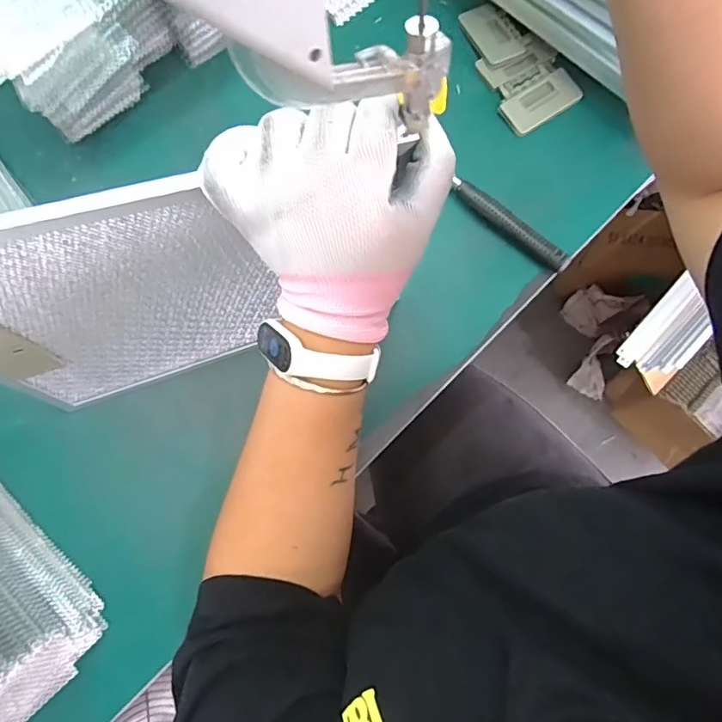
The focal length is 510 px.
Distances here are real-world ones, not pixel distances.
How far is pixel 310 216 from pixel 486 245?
32.7 centimetres

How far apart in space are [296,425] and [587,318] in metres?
1.104

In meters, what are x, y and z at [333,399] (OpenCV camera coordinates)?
(-0.017, 0.023, 0.310)

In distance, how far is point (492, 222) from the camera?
1.699ft

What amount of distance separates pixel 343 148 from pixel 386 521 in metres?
0.489

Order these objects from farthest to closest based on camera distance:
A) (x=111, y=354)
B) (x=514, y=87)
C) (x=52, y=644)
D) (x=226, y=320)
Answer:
1. (x=514, y=87)
2. (x=226, y=320)
3. (x=111, y=354)
4. (x=52, y=644)

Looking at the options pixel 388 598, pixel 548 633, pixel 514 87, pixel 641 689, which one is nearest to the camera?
pixel 641 689

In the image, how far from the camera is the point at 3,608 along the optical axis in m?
0.373

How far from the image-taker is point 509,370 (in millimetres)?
1211

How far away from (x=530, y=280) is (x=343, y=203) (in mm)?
330

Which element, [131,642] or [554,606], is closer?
[554,606]

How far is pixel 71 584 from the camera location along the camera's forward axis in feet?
1.430

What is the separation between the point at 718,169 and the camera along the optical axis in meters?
0.236

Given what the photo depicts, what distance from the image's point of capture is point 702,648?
0.650 ft

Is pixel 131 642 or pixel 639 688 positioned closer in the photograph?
pixel 639 688

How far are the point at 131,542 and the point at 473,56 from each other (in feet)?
2.216

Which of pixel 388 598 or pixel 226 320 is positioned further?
pixel 226 320

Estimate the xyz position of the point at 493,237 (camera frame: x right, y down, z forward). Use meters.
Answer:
(0.136, -0.127, 0.522)

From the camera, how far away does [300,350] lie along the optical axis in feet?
0.954

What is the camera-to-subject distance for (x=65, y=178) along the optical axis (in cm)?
55.3

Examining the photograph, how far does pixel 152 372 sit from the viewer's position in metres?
0.487

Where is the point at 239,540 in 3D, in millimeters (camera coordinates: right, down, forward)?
(-77, 114, 322)

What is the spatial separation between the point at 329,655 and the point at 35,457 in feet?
1.326
